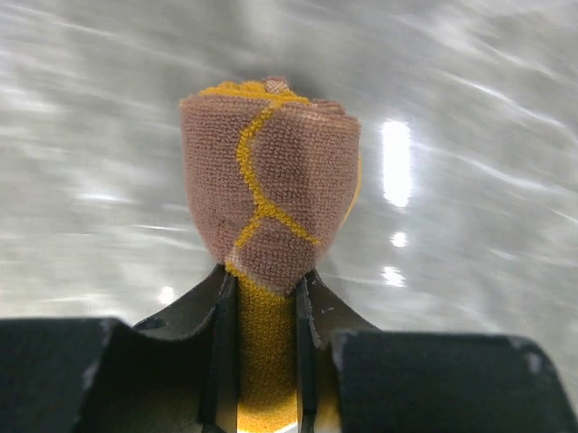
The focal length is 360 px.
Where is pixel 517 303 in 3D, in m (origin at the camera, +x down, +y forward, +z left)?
(0.046, 0.184, -0.120)

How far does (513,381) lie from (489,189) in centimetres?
15.4

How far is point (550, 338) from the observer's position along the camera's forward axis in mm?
191

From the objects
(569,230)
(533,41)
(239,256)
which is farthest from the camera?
(569,230)

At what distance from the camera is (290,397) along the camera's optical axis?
11.3 centimetres

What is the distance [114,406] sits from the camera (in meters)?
0.043

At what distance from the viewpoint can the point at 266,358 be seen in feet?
0.361

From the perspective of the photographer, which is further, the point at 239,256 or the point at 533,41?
the point at 533,41

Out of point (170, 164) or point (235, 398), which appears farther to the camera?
point (170, 164)

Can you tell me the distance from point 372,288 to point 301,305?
0.318ft

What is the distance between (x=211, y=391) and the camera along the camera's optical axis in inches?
3.07

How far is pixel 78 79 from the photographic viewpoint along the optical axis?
150mm

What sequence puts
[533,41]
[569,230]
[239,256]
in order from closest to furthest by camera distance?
[239,256] → [533,41] → [569,230]

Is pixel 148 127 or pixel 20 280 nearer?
pixel 148 127

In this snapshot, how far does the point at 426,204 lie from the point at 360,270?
0.045 metres

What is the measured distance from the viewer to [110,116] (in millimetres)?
155

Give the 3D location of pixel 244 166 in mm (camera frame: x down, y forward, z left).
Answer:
(-14, 103, 13)

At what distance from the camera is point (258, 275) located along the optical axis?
10.9 cm

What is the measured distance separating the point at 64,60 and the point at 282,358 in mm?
148

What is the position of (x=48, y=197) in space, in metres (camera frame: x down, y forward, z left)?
(-0.009, 0.168, 0.115)

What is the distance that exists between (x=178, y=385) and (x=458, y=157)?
0.149m

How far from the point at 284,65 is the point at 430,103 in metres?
0.064

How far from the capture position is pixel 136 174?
16.4 centimetres
